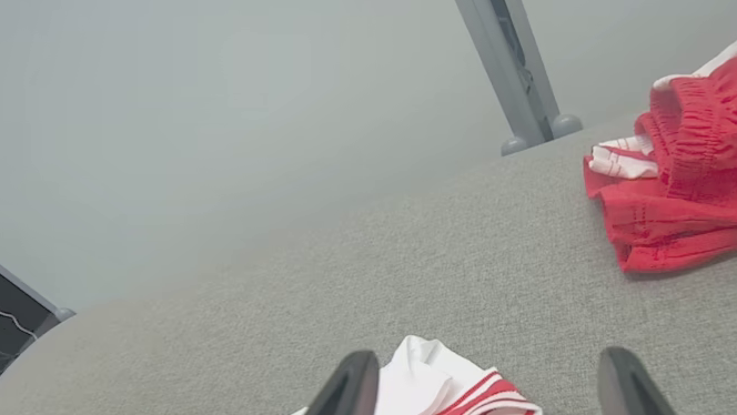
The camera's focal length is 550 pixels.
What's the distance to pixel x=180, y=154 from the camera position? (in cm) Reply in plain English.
87.5 centimeters or so.

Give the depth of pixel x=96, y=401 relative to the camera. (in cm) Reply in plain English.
Roughly 46.8 centimeters.

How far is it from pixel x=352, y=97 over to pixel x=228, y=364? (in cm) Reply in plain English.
44.3 centimeters or so.

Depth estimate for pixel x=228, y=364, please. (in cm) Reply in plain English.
Approximately 39.5 centimeters.

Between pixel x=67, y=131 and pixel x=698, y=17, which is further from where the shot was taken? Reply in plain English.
The more distant is pixel x=67, y=131.

